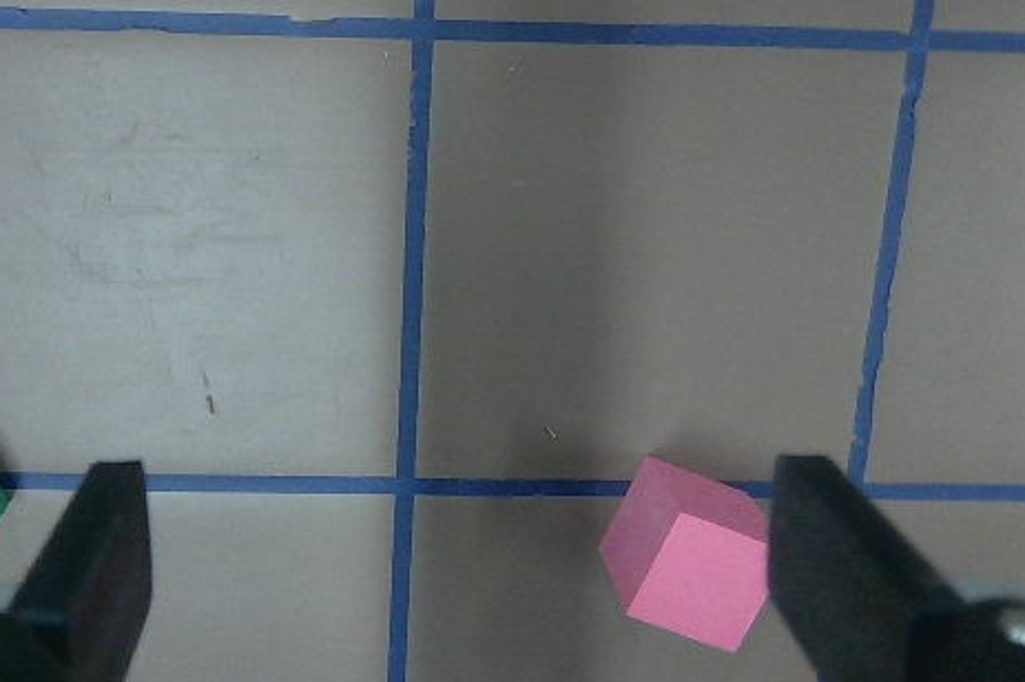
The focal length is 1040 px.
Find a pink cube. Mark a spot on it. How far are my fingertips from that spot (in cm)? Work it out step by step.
Where the fingertips would meet: at (457, 478), depth: about 15.9 cm
Pink cube: at (687, 539), depth: about 48.6 cm
Ahead = object depth - fingertip depth = 48.6 - 15.9 = 32.7 cm
Right of the fingertips: about 13.1 cm
Down from the fingertips: about 10.8 cm
Straight-line distance = sqrt(ahead^2 + right^2 + down^2) = sqrt(32.7^2 + 13.1^2 + 10.8^2) = 36.8 cm
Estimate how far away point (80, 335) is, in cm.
52.4
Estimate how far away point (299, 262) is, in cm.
51.7
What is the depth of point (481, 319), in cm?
52.5
